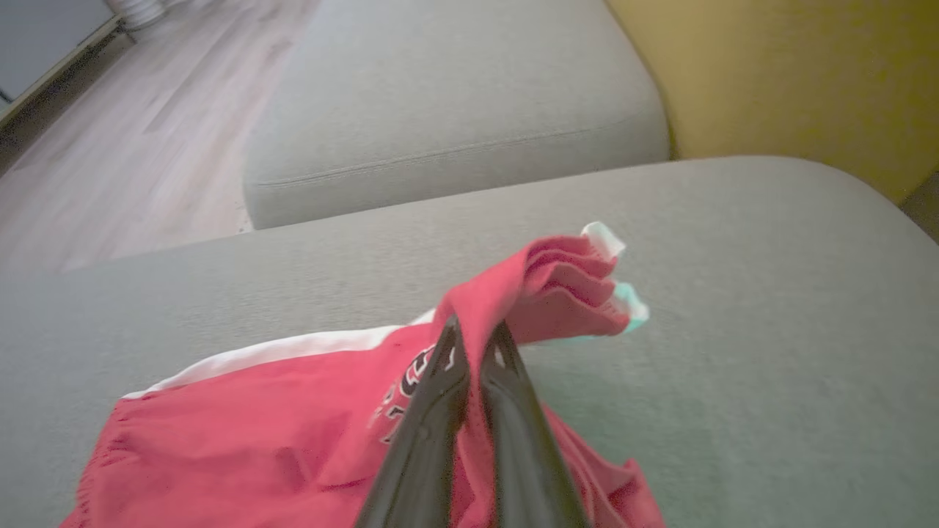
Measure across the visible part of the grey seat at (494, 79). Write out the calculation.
Real size ~ 50.6 cm
Endpoints: (259, 120), (636, 56)
Size in pixels = sqrt((636 - 259)**2 + (120 - 56)**2) = 382 px
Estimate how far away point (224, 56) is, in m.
1.660
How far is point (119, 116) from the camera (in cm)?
151.4
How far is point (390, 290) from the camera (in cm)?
25.6
